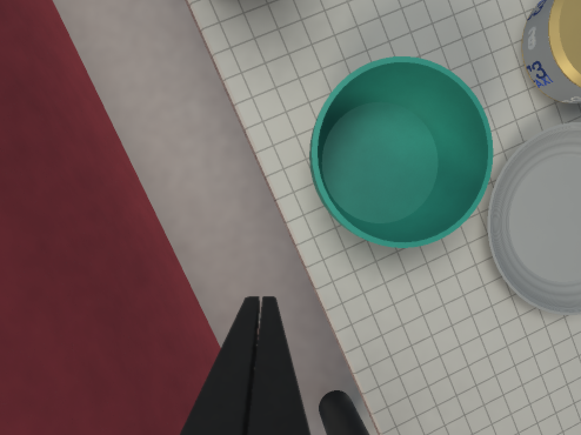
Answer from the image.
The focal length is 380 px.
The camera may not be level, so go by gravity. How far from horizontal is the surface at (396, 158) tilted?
Approximately 0°.
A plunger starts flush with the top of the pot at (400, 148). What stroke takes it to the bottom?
Approximately 45 millimetres.
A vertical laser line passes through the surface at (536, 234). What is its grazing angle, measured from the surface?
Approximately 90°.
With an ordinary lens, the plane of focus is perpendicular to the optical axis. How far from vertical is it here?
Approximately 85°.
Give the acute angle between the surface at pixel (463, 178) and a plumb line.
Approximately 11°.
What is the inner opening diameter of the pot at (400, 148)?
Approximately 108 millimetres.
